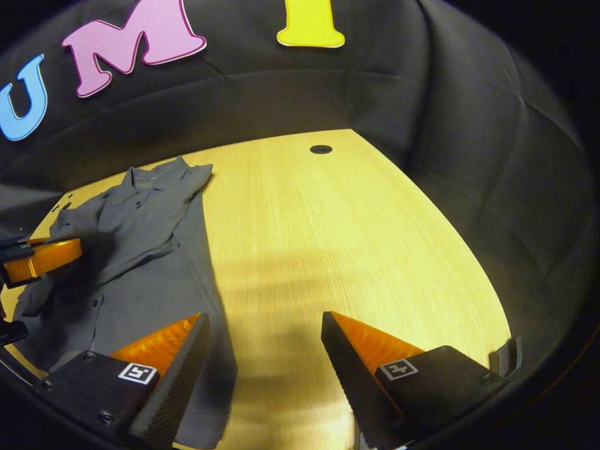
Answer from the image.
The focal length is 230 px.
What's the distance to the surface at <300, 314> from the camera position? Answer in a sentence. -> The surface at <300, 314> has a depth from the camera of 216 millimeters.
What's the distance to the surface at <173, 136> from the camera position? Answer in a sentence. -> The surface at <173, 136> has a depth from the camera of 495 millimeters.
What's the distance to the surface at <118, 216> from the camera position? Answer in a sentence. -> The surface at <118, 216> has a depth from the camera of 360 millimeters.
